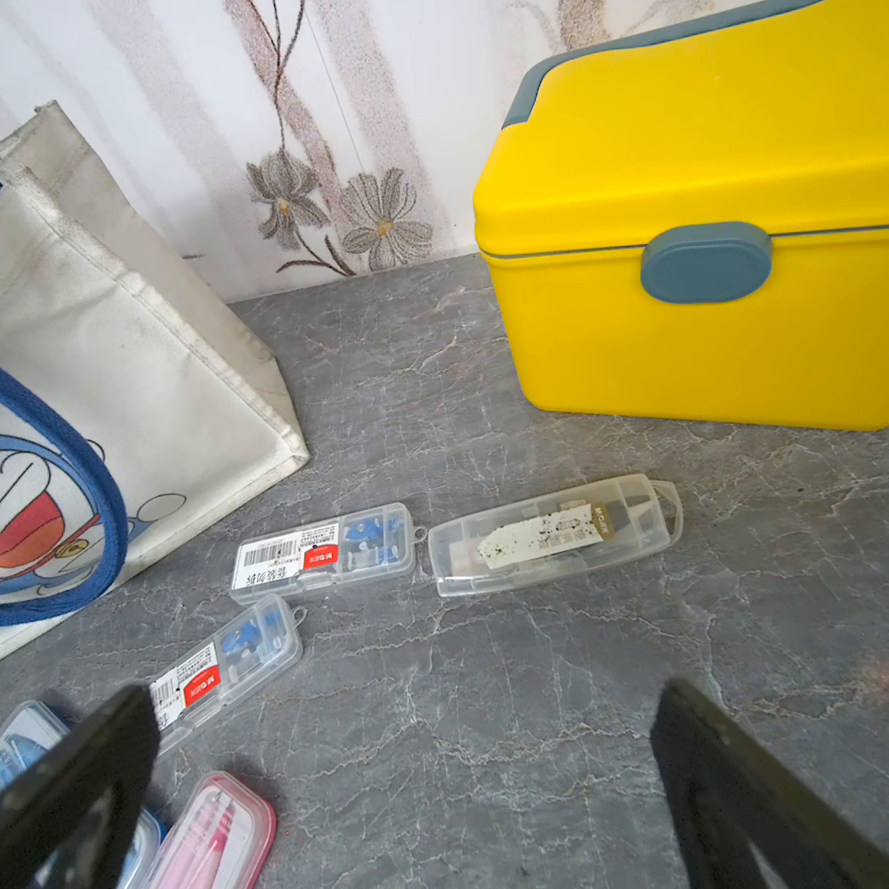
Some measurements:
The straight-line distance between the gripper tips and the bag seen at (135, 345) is 0.269m.
